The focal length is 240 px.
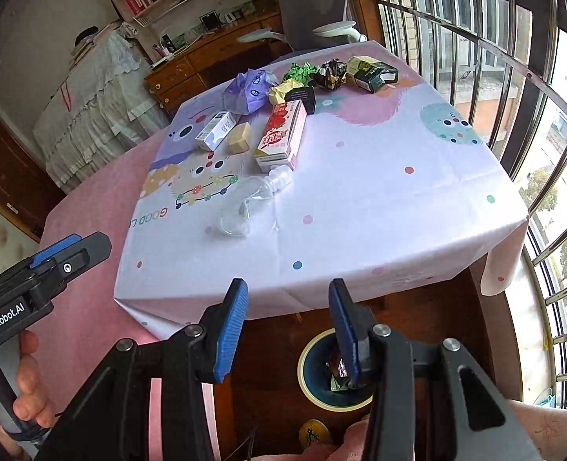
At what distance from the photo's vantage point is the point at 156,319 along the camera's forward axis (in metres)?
0.396

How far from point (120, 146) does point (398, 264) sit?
2202 millimetres

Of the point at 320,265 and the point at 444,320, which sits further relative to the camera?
the point at 444,320

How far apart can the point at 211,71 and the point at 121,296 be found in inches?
63.30

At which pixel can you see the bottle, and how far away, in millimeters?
(252, 201), 350 millimeters

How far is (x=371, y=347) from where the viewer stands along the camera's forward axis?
0.072 m

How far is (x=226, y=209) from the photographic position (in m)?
0.363

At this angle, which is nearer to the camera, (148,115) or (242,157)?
(242,157)

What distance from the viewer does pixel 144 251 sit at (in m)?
0.380

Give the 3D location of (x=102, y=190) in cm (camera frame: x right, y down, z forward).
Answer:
(-89.6, -18.8, 93.4)

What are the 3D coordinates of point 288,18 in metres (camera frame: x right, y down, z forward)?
(0.020, -1.171, 0.946)

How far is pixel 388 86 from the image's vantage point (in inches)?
15.49

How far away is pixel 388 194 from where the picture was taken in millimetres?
290

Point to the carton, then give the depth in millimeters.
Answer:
[282, 134], 354 millimeters

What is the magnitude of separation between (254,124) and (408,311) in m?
0.846

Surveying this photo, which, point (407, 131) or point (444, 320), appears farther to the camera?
point (444, 320)

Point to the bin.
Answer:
(319, 369)

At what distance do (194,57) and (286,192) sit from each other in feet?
5.141

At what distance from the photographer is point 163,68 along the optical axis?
1.274 meters

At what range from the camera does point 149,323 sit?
1.321 ft
